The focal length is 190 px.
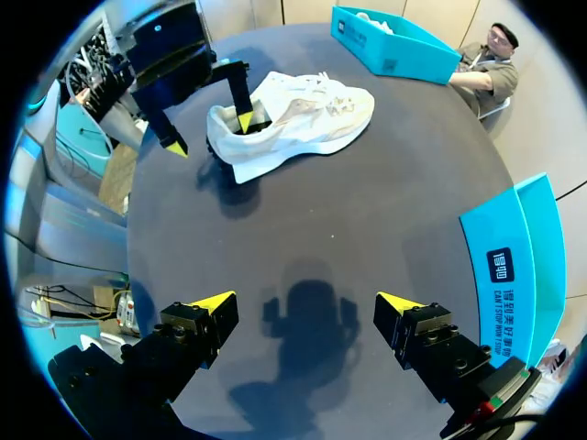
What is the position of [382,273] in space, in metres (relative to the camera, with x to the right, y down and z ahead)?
(0.108, 0.069, 0.256)

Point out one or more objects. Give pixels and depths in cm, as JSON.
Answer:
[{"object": "white shoe", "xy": [299, 114], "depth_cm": 21.6}]

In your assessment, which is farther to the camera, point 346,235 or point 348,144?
point 348,144

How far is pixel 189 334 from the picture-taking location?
0.199 ft

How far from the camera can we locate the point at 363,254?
0.264 metres

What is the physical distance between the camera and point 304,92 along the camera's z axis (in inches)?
9.30

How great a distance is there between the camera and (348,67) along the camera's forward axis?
38.2 cm

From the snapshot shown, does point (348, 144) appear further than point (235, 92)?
Yes

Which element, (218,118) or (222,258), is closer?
(218,118)

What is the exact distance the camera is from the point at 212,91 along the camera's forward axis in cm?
36.7

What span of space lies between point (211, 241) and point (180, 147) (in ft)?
0.484

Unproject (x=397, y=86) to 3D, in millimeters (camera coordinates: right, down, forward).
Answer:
(237, -361, 364)

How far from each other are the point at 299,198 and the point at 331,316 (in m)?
0.177

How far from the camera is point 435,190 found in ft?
0.946

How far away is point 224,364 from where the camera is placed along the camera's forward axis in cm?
22.1

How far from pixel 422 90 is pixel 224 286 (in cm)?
65.4

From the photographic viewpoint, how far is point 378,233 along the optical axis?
0.271 m

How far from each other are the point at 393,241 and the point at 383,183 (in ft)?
0.311
